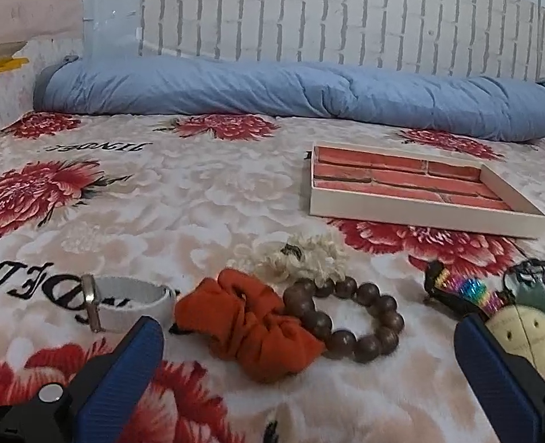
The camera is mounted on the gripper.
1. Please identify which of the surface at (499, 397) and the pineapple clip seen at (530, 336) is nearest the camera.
surface at (499, 397)
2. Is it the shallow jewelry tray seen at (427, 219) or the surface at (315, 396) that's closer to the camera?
surface at (315, 396)
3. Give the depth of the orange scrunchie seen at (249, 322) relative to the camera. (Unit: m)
0.213
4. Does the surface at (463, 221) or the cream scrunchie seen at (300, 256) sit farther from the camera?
surface at (463, 221)
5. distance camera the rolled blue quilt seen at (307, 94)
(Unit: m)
0.928
